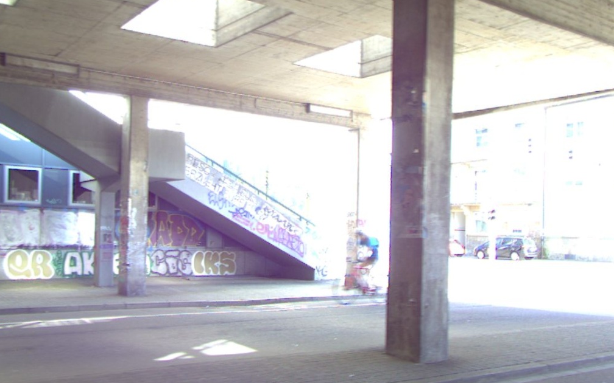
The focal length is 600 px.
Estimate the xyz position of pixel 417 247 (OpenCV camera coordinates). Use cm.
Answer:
(118, 60, 687)

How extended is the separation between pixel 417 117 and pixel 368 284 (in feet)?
26.7

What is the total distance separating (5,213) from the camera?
14.7 meters

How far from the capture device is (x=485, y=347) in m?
7.51

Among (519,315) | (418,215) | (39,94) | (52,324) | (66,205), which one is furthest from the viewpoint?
(66,205)

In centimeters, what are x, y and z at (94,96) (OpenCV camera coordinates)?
(-491, -215, 1346)

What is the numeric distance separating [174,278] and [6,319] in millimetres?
7087

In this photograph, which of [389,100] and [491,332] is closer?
[389,100]

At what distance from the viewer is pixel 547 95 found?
1594 centimetres

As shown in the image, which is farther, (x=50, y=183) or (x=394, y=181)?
(x=50, y=183)

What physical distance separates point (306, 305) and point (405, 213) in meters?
5.76

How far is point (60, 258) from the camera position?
15523mm

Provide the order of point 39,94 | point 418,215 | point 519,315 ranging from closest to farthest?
1. point 418,215
2. point 519,315
3. point 39,94

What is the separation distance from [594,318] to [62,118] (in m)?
10.9

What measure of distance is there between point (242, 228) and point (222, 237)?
134 cm

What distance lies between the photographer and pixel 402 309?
6884 mm

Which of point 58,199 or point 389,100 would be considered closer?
point 389,100

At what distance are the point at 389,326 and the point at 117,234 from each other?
8246 mm

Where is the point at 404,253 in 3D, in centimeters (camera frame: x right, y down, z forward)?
(105, 66, 688)

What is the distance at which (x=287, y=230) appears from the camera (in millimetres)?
18312

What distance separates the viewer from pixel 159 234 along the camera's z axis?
17630 mm

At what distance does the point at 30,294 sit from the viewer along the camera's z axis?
11439 millimetres

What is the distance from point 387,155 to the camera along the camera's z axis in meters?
7.17
